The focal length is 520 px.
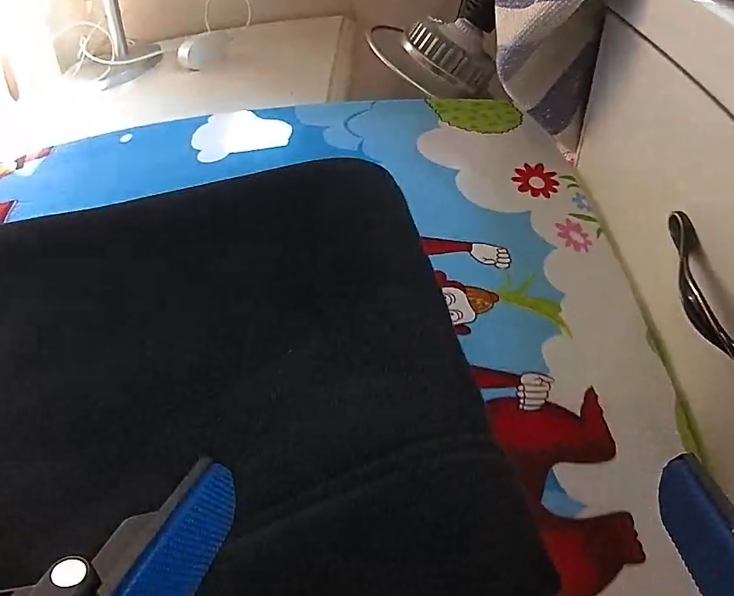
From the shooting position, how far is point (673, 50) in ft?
0.704

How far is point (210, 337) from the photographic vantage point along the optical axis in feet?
0.632

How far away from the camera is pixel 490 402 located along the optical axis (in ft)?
0.800

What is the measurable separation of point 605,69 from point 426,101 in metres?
0.182

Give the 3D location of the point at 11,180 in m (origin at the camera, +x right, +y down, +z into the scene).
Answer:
(-0.364, -0.119, 0.430)

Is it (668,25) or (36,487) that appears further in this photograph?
(668,25)

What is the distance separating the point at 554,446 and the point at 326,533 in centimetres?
13.7

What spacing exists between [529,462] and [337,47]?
0.597m

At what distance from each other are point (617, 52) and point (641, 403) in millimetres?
223

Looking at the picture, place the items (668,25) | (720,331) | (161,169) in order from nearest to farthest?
(720,331) → (668,25) → (161,169)

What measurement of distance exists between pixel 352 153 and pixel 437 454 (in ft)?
0.986

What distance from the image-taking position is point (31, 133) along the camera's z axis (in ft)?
1.890

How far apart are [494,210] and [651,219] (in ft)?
0.353

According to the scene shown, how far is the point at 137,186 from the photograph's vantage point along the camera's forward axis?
1.278ft

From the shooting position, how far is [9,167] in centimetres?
44.7

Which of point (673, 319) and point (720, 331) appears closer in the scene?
point (720, 331)

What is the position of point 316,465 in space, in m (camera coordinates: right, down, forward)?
(-0.015, 0.048, 0.147)

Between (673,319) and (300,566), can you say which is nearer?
(300,566)

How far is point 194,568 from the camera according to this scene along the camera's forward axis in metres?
0.092

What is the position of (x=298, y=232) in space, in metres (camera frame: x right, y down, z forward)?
(-0.030, -0.028, 0.225)

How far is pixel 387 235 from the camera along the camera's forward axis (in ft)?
0.729

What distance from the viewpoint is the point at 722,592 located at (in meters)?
0.065

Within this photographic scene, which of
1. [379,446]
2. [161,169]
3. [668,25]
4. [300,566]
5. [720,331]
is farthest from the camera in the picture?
[161,169]
